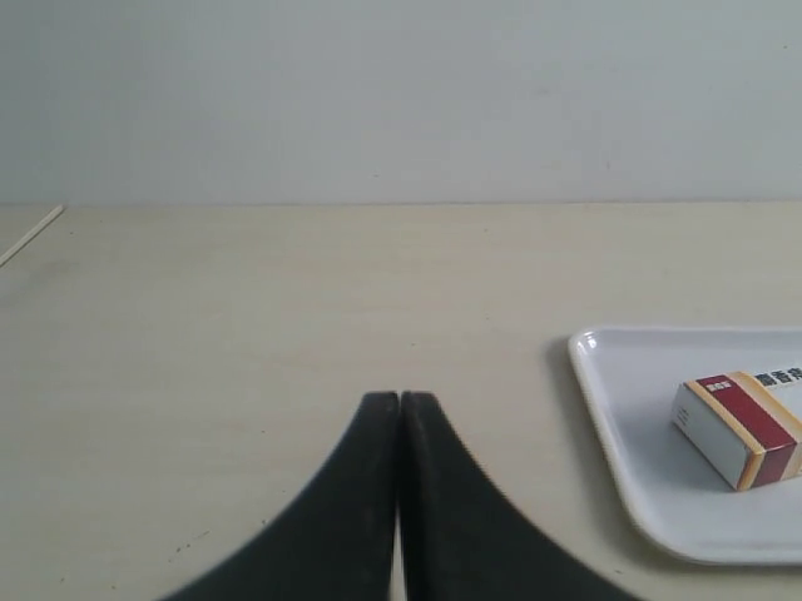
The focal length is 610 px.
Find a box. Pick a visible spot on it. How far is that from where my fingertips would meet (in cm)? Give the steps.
Where the fingertips would meet: at (407, 437), depth ≈ 12.0 cm
Box: at (741, 431), depth ≈ 32.5 cm
Ahead = object depth - fingertip depth = 32.5 - 12.0 = 20.5 cm
Right of the fingertips ≈ 17.7 cm
Down from the fingertips ≈ 5.1 cm
Total distance = √(ahead² + right² + down²) = √(20.5² + 17.7² + 5.1²) = 27.6 cm
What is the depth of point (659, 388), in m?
0.41
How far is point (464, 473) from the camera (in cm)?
8.6
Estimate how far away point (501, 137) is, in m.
0.65
